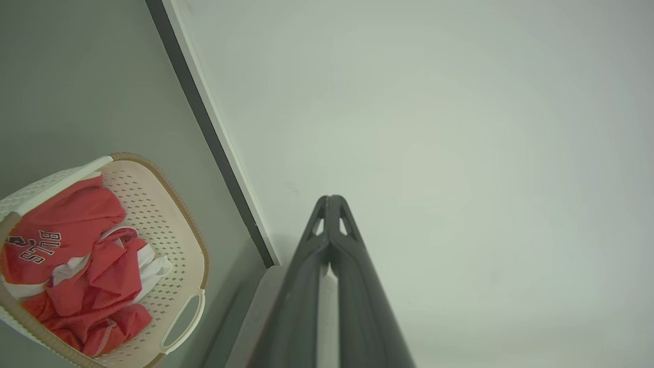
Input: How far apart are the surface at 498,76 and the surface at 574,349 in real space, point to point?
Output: I get 0.900 m.
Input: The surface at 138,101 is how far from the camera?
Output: Estimated at 0.511 m.
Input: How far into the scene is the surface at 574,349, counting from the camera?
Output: I'd say 0.745 m.
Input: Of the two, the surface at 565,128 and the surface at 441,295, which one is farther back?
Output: The surface at 441,295, it's more distant.
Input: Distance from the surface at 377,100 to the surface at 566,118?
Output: They're about 0.433 m apart.
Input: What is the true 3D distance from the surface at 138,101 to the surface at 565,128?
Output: Around 0.958 m.
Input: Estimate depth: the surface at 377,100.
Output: I'd say 0.582 m.
